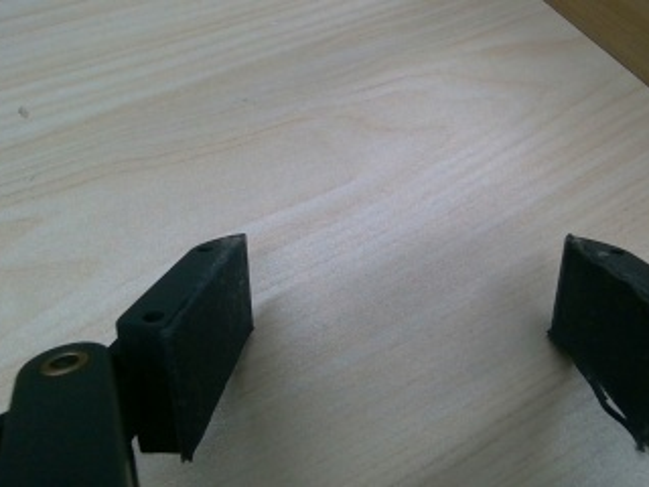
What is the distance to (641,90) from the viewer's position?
14.3 cm

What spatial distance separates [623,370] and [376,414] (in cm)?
5.1

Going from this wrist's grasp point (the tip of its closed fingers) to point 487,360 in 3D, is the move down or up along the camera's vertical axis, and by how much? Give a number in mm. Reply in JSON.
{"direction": "down", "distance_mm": 21}

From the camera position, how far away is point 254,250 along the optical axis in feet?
0.393

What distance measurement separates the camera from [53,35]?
0.166 meters

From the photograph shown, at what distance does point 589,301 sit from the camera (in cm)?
7.9

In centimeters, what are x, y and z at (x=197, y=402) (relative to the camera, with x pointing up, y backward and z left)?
(-2.3, -6.5, 1.8)

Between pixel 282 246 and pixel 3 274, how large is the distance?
7.2 centimetres

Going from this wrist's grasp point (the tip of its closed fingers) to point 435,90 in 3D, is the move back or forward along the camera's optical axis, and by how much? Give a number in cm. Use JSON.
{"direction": "forward", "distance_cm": 3.4}

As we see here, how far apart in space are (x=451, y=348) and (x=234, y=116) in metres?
0.094

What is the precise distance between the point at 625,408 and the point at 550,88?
114mm

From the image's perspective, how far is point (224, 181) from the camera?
127 millimetres

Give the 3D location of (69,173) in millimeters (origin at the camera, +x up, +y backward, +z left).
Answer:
(20, -132, 73)

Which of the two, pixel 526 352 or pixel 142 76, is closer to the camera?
pixel 526 352

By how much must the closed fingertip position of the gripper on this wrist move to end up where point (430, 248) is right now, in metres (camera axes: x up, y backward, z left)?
(0.005, -0.005, -0.008)

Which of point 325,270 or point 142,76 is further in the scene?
point 142,76

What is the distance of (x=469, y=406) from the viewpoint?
3.80 inches

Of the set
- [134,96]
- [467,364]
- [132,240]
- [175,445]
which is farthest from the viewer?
[134,96]

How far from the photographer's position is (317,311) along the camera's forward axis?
0.110 metres

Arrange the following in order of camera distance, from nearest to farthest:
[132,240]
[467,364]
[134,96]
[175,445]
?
[175,445] < [467,364] < [132,240] < [134,96]

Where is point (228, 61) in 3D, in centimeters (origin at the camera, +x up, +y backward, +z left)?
(6.2, -15.3, 3.3)

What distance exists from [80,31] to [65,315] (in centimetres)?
11.2

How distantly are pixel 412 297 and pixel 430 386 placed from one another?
0.073 ft

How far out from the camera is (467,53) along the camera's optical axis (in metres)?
0.155

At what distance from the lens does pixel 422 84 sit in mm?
146

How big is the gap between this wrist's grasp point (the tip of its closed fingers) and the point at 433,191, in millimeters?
26
